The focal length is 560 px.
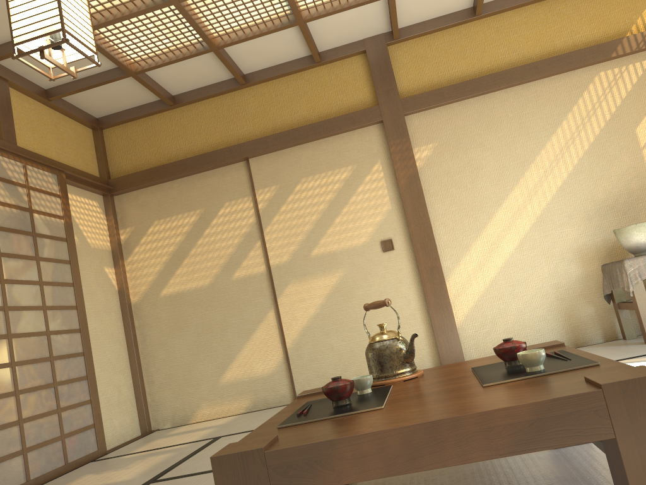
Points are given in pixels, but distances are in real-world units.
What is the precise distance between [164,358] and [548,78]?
4183mm

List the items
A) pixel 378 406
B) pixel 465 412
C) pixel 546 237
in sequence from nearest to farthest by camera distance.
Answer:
1. pixel 465 412
2. pixel 378 406
3. pixel 546 237

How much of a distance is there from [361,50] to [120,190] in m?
2.58

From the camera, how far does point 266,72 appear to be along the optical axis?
16.9 feet

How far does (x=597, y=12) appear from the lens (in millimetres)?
4725

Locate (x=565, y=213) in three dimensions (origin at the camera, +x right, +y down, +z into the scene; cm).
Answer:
(199, -24, 460)

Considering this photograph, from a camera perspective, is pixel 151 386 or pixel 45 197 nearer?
pixel 45 197

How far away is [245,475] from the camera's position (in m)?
1.27

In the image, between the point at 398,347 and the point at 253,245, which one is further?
the point at 253,245

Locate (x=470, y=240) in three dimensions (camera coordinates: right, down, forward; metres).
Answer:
(1.25, -0.02, 4.72)

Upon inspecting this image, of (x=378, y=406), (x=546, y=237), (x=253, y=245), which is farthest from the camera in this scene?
(x=253, y=245)

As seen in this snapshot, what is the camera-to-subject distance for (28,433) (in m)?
3.55

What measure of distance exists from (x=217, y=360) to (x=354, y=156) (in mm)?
2200

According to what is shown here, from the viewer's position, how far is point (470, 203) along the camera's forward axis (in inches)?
187

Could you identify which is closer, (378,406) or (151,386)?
(378,406)

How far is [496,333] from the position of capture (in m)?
4.60

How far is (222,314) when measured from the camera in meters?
5.08

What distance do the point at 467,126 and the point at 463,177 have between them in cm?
45

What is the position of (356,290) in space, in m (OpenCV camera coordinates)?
(0.29, 0.42, 4.85)

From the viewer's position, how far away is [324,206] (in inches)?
196

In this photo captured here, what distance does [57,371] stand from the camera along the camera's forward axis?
395cm

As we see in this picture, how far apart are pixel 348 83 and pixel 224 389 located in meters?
2.97

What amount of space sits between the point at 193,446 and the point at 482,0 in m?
4.08
